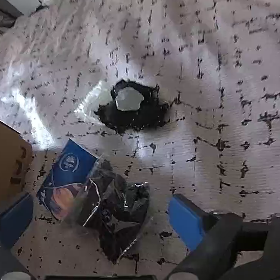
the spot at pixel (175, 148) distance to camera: 24cm.
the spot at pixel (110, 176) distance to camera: 22cm.
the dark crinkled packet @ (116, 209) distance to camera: 20cm.
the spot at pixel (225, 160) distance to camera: 22cm.
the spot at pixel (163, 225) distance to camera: 21cm.
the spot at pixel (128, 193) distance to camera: 21cm.
